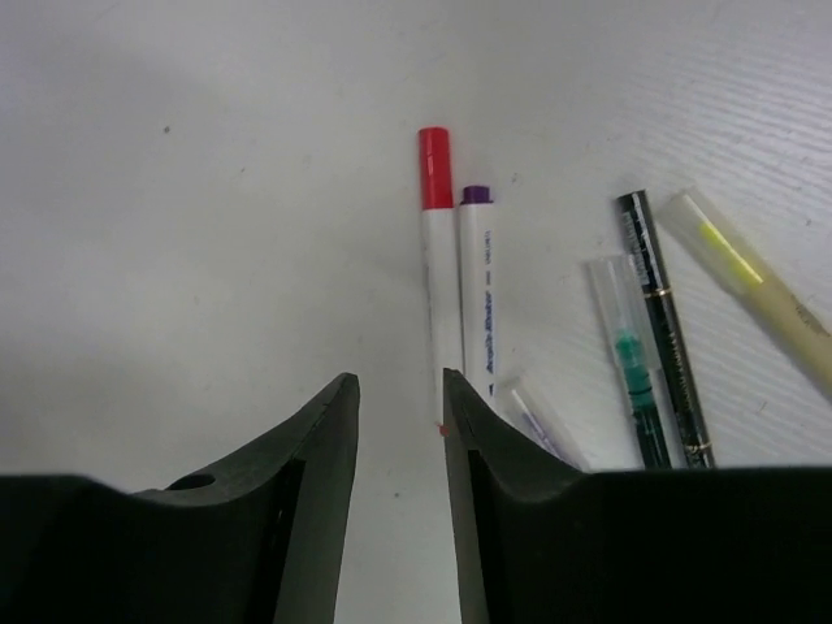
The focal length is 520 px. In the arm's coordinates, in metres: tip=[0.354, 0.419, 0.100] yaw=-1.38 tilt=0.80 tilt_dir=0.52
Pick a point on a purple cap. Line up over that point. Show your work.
Purple cap: pixel (472, 194)
Going straight down, the gripper lands at: (458, 343)
Offset right in the image ≈ 0.009 m
Offset up in the image ≈ 0.058 m
Image right, in the arm's axes = (cos(yaw), sin(yaw)) = (cos(-1.38), sin(-1.38)) = (0.190, -0.982)
Image up, in the arm's axes = (-sin(yaw), cos(yaw)) = (0.982, 0.190)
Move = offset right × image right + offset up × image up = 0.009 × (0.190, -0.982) + 0.058 × (0.982, 0.190) = (0.059, 0.002) m
New position = tip + move = (0.354, 0.419) + (0.059, 0.002) = (0.413, 0.421) m
Distance to move = √(0.059² + 0.002²) = 0.059 m
Lined up to begin with (within 0.02 m)? 0.059 ≥ 0.02, so no
